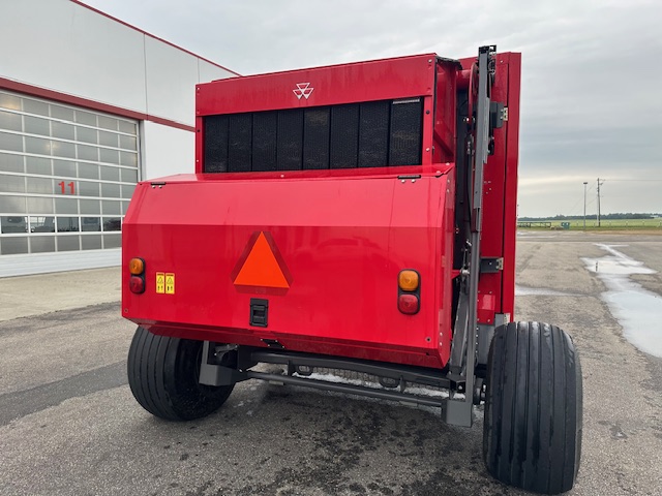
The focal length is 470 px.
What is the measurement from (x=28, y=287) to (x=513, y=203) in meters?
10.8

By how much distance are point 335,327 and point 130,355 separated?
6.15ft

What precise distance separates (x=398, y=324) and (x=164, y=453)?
6.15 ft

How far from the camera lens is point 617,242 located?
3153 centimetres

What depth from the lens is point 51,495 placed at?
256 cm

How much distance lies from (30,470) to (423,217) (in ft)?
9.07

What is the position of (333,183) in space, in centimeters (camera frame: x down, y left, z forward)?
(-33, -1, 237)

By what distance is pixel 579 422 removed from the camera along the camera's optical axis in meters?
2.46

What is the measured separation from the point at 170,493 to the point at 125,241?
1424 millimetres

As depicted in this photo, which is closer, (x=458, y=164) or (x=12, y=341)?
(x=458, y=164)

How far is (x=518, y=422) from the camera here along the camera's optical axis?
8.10 feet

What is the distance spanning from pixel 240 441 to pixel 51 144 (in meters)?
12.7

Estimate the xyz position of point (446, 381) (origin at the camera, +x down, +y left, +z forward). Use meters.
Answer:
(0.75, -0.64, 2.62)

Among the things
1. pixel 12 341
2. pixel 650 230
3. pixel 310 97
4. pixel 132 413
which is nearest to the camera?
pixel 310 97

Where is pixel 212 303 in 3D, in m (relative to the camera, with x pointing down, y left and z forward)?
(0.30, 0.64, 2.54)

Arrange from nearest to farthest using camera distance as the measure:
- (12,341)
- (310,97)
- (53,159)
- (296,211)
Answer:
(296,211) < (310,97) < (12,341) < (53,159)

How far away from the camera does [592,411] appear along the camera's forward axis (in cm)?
383

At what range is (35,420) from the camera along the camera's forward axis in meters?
3.59

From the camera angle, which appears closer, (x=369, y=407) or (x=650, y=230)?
(x=369, y=407)

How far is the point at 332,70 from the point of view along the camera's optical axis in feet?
9.12

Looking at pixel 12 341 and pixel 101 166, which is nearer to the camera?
pixel 12 341

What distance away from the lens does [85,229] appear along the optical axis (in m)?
13.9

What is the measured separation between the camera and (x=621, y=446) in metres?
3.20
